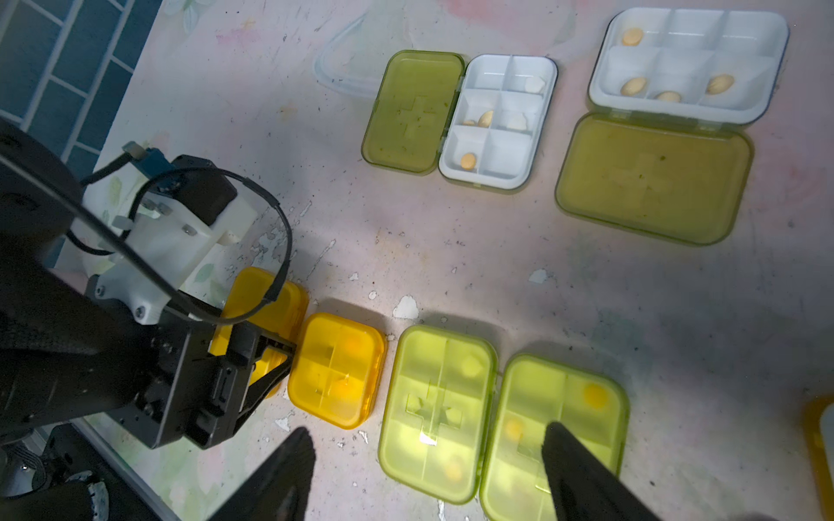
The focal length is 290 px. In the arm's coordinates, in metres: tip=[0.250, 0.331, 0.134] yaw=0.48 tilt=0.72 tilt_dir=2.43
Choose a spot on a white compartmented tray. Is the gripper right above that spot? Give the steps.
White compartmented tray: pixel (497, 120)
Where the gripper would land: (469, 383)
Offset right in the image ≈ 0.026 m
Offset up in the image ≈ 0.175 m
Image right, in the arm's axes = (cos(yaw), sin(yaw)) = (cos(0.48), sin(0.48)) = (0.887, 0.462)
Image up, in the arm's axes = (-sin(yaw), cos(yaw)) = (-0.462, 0.887)
Move = offset right * image right + offset up * image up = 0.026 * (0.887, 0.462) + 0.175 * (-0.462, 0.887) = (-0.058, 0.167) m
Goal = tip + move = (0.250, 0.331) + (-0.058, 0.167) = (0.192, 0.498) m
Distance to move = sqrt((-0.058)^2 + 0.167^2) = 0.177 m
Lined up (within 0.02 m)? 0.177 >= 0.02, so no
